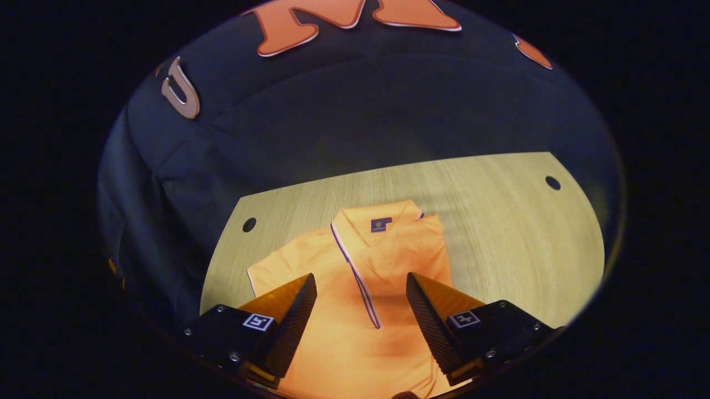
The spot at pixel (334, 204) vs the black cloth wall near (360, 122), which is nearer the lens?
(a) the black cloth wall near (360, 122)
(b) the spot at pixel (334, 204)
(a) the black cloth wall near (360, 122)
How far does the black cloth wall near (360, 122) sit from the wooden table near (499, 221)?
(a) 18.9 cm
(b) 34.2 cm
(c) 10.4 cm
(b) 34.2 cm
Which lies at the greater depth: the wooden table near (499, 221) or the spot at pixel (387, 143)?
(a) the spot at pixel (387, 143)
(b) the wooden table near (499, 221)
(a) the spot at pixel (387, 143)
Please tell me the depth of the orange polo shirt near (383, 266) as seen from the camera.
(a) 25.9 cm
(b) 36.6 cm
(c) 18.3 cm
(a) 25.9 cm
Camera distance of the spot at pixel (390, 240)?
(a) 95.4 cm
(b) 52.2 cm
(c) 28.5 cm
(c) 28.5 cm
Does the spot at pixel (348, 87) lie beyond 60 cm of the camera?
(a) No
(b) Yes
(a) No
